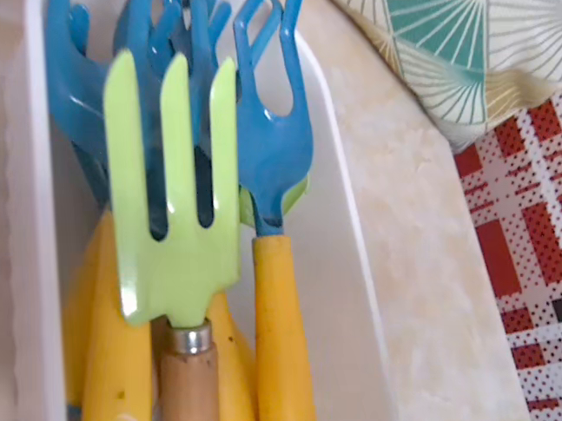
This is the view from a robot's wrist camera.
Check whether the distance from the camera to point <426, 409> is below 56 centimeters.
yes
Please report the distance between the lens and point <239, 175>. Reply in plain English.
About 25.5 centimeters from the camera.
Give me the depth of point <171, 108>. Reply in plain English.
That's 21.6 centimeters.
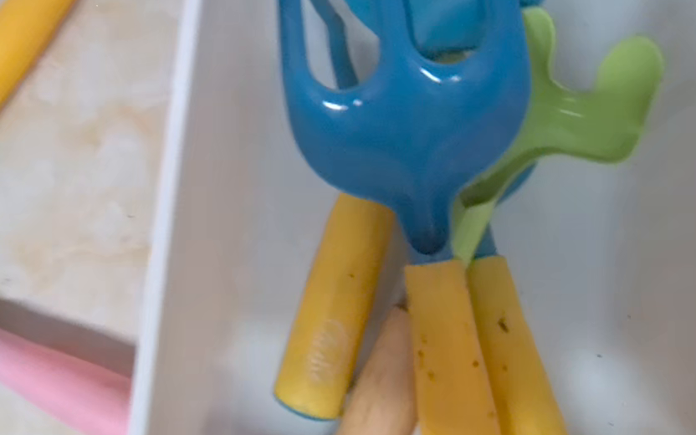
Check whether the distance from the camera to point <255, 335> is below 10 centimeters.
no
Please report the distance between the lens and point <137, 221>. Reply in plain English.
About 22.8 centimeters from the camera.
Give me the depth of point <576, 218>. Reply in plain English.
That's 22.1 centimeters.
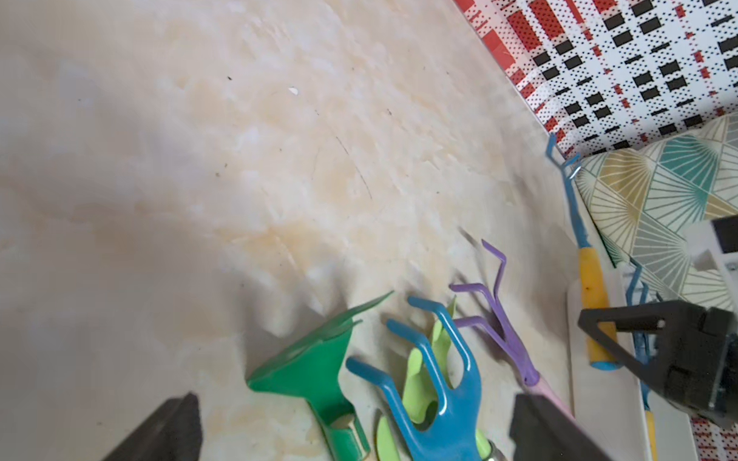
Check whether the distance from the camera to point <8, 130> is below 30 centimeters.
yes
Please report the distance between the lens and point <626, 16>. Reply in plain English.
About 55.2 centimeters from the camera.
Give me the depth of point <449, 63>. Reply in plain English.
That's 44.3 centimeters.
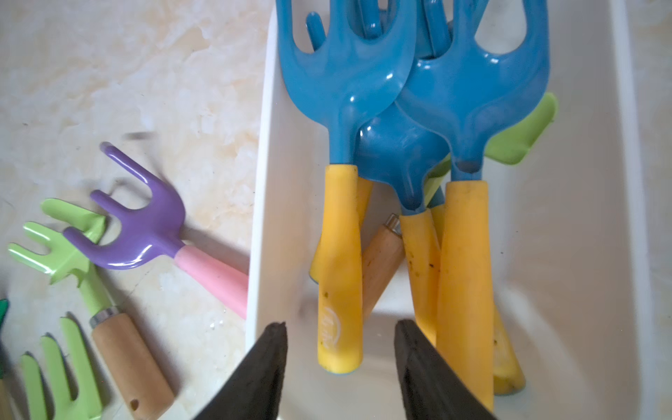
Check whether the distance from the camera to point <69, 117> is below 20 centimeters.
no
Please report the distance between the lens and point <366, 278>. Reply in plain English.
About 14.3 centimeters from the camera.
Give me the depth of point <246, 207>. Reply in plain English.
That's 19.5 centimeters.
